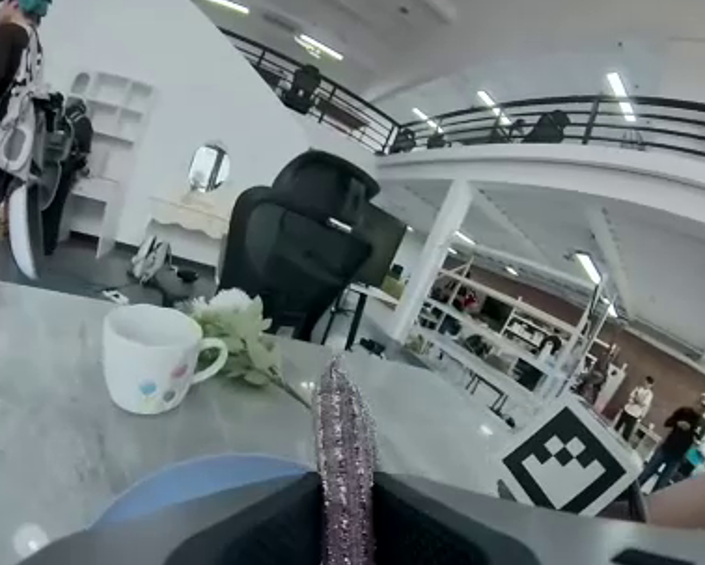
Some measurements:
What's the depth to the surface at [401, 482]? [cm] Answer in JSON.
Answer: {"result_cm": 8.5}
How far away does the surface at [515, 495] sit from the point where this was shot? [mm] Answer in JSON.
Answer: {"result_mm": 113}
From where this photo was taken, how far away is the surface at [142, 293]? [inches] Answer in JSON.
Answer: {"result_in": 81.6}
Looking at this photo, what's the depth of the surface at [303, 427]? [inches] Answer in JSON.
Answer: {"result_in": 12.5}
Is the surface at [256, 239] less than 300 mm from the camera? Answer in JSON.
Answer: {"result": false}
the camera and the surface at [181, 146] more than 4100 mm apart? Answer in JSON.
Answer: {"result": false}
